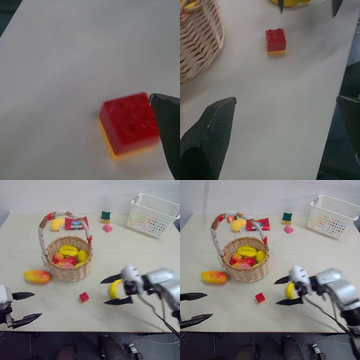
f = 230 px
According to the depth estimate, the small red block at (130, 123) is one hundred thirty-five millimetres from the camera.
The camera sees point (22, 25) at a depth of two hundred eighteen millimetres.
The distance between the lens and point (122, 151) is one hundred thirty-seven millimetres.
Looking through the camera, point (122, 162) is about one hundred fifty millimetres away.
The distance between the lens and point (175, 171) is eighty-seven millimetres.
